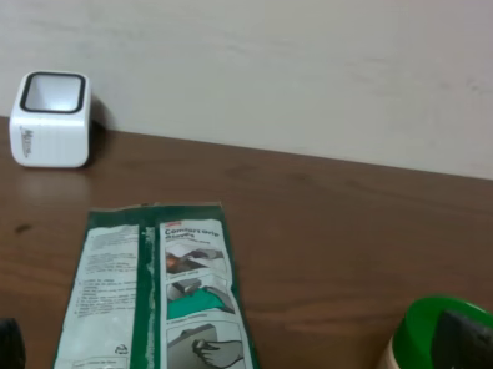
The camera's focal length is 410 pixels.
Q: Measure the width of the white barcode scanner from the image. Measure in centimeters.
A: 9.0 centimetres
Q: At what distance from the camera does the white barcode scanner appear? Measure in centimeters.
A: 47.2 centimetres
